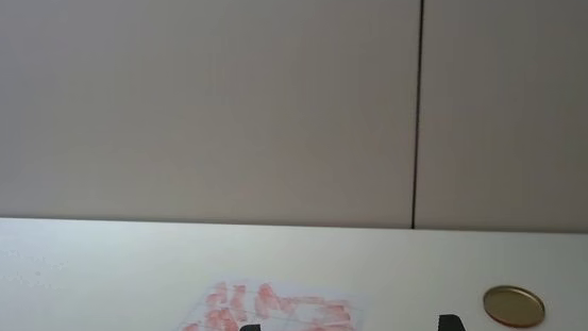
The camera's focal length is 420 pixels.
Along the camera's viewing axis, the brass-coloured round disc at (514, 307) is 18.5 inches out.
The real width of the brass-coloured round disc at (514, 307) is roughly 2.6 inches.
